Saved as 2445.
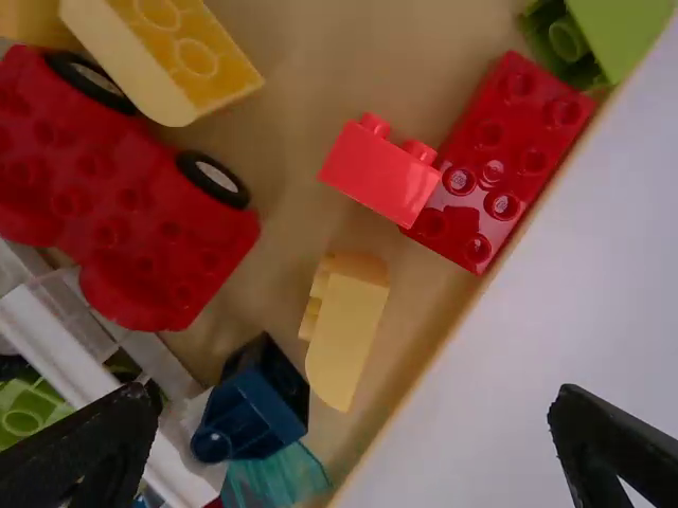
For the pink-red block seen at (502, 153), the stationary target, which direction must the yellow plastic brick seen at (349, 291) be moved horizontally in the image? Right
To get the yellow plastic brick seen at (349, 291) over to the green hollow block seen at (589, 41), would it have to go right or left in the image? Right
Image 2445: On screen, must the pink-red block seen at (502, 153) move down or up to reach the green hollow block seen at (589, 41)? Up
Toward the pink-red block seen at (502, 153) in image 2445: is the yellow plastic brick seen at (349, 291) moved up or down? Up
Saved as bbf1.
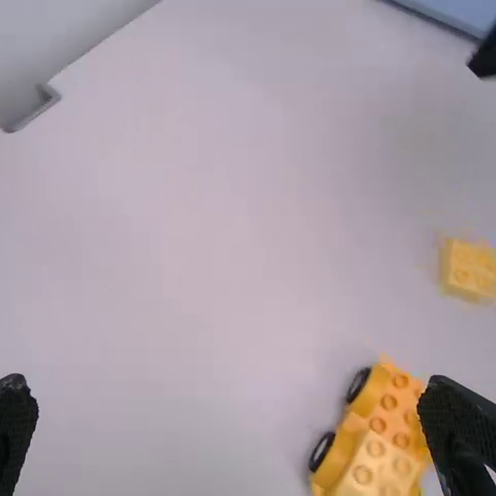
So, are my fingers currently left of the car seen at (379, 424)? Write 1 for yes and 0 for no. 1
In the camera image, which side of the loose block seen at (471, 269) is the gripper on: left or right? Left
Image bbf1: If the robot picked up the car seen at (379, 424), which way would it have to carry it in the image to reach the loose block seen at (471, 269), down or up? Up
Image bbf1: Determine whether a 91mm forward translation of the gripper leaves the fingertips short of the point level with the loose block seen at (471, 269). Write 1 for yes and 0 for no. 1
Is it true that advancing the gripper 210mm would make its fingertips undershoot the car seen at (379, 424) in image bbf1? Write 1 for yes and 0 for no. 0
